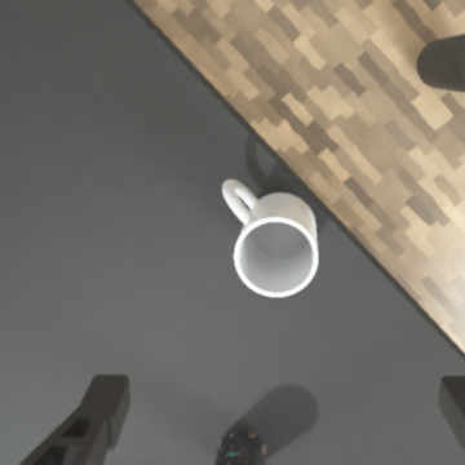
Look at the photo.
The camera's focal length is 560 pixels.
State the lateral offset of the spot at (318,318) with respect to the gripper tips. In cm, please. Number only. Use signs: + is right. 5.9
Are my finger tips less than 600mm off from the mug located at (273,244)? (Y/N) Y.
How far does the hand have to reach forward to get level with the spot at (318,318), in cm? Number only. 38.5
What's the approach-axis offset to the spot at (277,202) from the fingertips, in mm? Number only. 351
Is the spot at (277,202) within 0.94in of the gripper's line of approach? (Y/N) N.
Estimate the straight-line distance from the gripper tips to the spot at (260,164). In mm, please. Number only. 391
